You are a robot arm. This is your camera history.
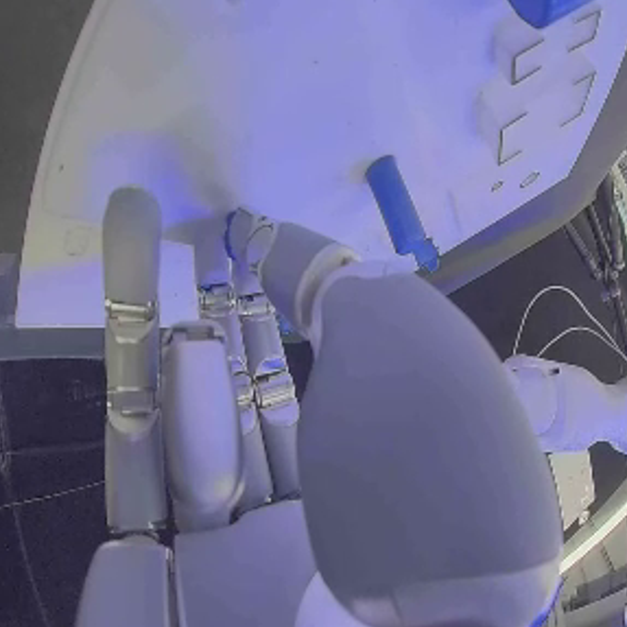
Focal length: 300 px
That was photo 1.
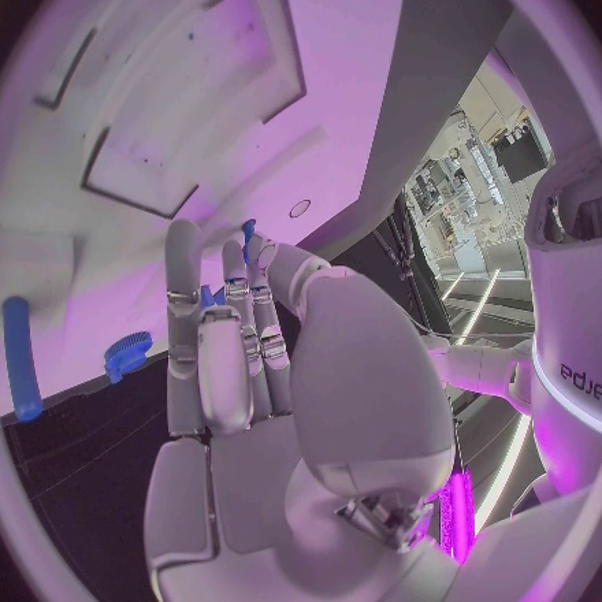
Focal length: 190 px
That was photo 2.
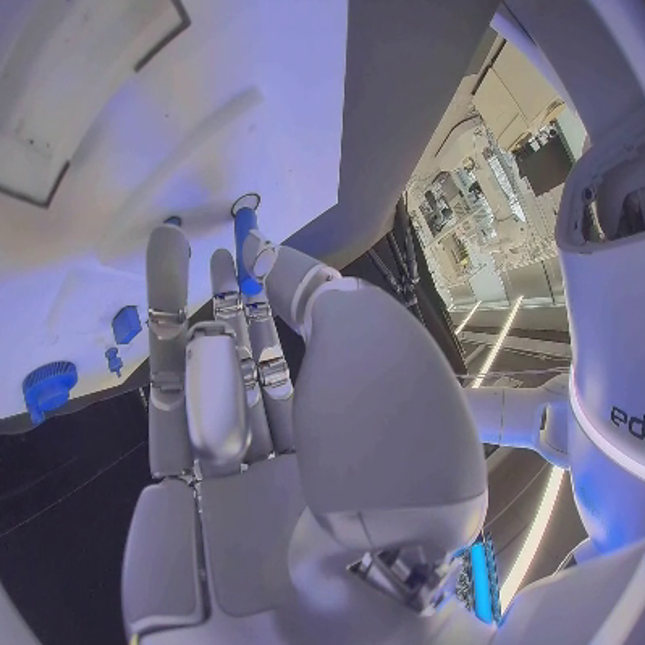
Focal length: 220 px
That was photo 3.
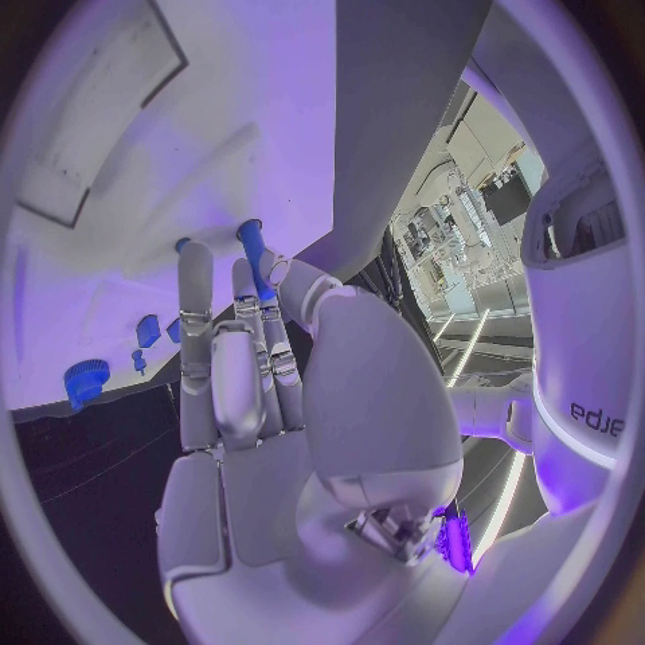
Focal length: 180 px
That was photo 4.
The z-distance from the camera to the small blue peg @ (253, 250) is 4.6 in.
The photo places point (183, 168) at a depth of 2.4 in.
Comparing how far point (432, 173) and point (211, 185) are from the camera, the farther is point (432, 173).
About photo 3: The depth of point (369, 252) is 26.2 in.
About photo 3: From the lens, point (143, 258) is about 4.2 in away.
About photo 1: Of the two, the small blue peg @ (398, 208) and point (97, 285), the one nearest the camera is the small blue peg @ (398, 208).
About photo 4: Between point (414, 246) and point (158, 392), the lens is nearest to point (158, 392).
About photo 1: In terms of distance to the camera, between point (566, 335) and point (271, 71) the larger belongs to point (566, 335).
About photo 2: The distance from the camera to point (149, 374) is 23.6 in.
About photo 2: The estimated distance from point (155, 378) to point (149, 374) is 1.2 in.
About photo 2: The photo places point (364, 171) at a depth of 7.0 in.
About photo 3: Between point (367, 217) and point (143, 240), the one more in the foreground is point (143, 240).
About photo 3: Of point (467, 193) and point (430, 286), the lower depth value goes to point (430, 286).
